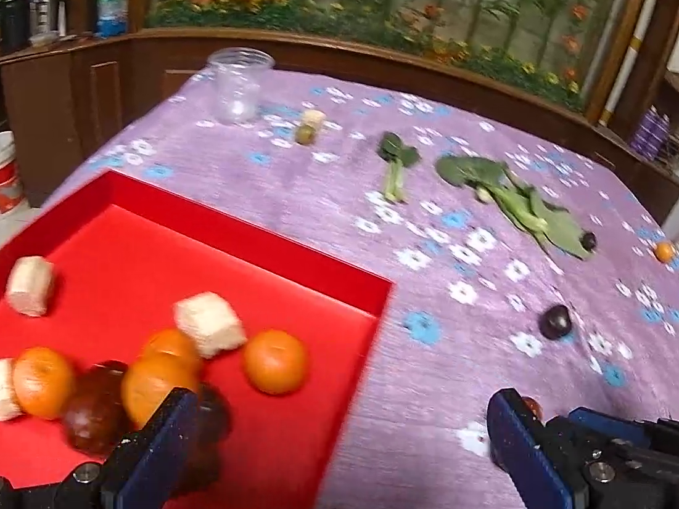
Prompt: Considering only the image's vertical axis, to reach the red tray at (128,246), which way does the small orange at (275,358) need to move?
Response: up

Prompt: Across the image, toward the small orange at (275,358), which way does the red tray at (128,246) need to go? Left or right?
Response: right

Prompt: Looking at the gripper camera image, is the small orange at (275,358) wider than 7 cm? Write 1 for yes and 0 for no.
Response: 0

